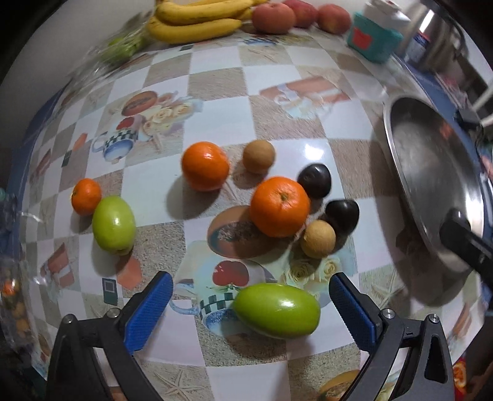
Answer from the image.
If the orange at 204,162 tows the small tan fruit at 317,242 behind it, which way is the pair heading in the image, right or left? left
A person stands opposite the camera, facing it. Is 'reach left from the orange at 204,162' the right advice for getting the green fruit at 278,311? yes
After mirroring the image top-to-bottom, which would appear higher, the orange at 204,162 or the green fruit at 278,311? the green fruit
